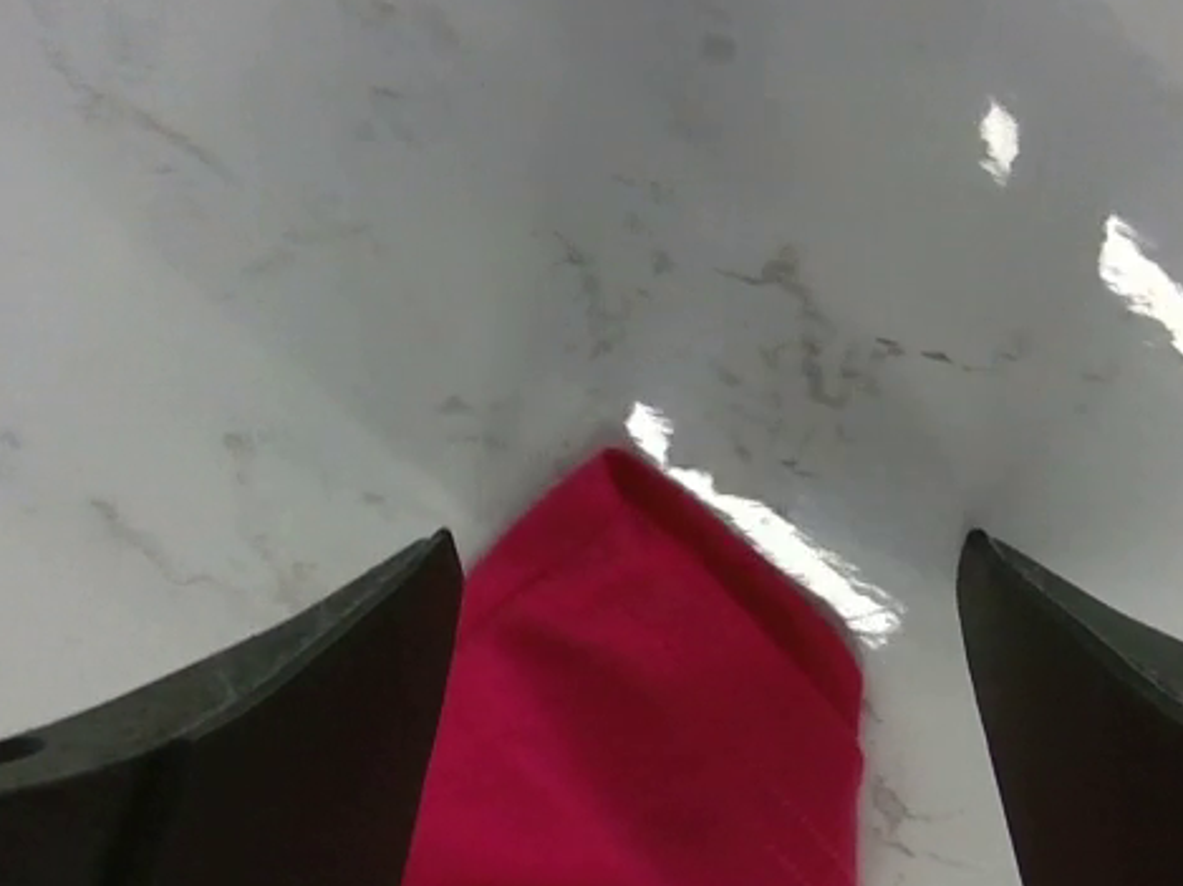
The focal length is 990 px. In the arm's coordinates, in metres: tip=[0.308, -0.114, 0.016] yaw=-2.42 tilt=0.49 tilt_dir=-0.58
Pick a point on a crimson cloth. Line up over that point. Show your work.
Crimson cloth: pixel (636, 846)
Spot straight below the gripper: (712, 544)
Error right in the image: about -0.014 m
Error up in the image: about -0.060 m
Image right, in the arm's axes = (cos(yaw), sin(yaw)) = (cos(-2.42), sin(-2.42)) = (-0.751, -0.661)
Image up, in the arm's axes = (-sin(yaw), cos(yaw)) = (0.661, -0.751)
Move = error right * image right + error up * image up = -0.014 * (-0.751, -0.661) + (-0.060) * (0.661, -0.751) = (-0.029, 0.054) m
Goal = tip + move = (0.308, -0.114) + (-0.029, 0.054) = (0.279, -0.060) m
Length of the move = sqrt((-0.029)^2 + 0.054^2) = 0.061 m
Lined up before the move (within 0.02 m)? 0.061 >= 0.02, so no
